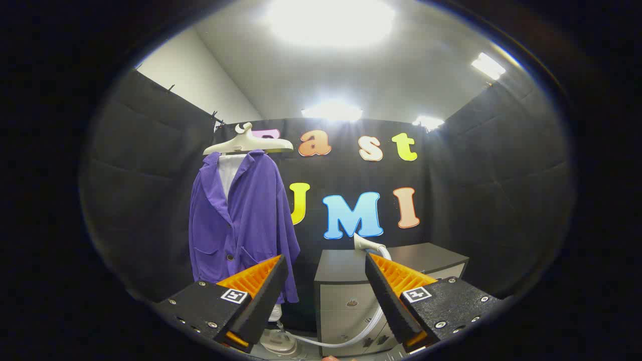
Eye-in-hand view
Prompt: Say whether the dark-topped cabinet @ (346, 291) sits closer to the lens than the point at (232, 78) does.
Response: Yep

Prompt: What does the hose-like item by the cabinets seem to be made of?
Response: It seems to be made of light-coloured plastic.

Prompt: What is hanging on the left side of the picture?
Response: A purple jacket

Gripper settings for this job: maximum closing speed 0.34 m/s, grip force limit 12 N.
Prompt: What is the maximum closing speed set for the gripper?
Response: The maximum closing speed is set to 0.34 m/s.

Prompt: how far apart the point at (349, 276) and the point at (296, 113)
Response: About 3810 mm

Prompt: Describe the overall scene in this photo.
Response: A two-jawed gripper with orange pads points into a space lined with black curtains or panels and lit by bright ceiling lights. A purple jacket hangs on the left, colourful letters decorate the back wall, and low cabinets stand on the right. A pale hose with a wide head rests by the cabinets.

